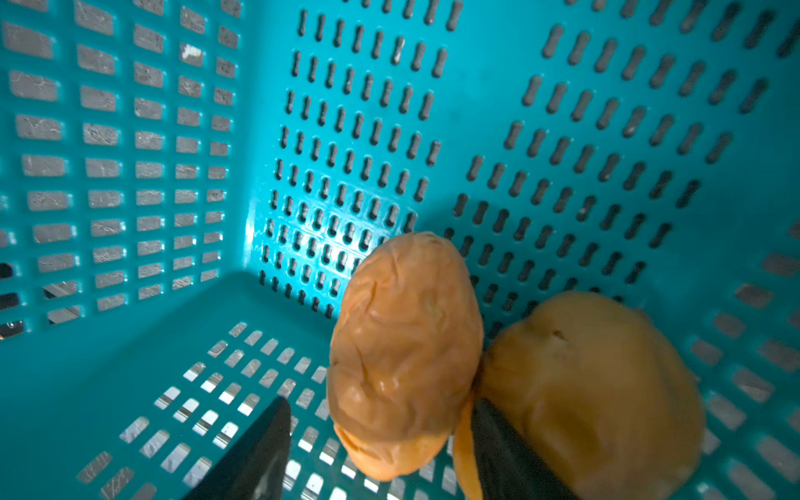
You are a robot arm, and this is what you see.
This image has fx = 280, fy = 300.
### Express the potato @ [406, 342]'s location in a fingertip-centered frame whose axes match the camera (x right, y down, z forward). Units: centimetres.
(0.6, -2.3, -0.4)

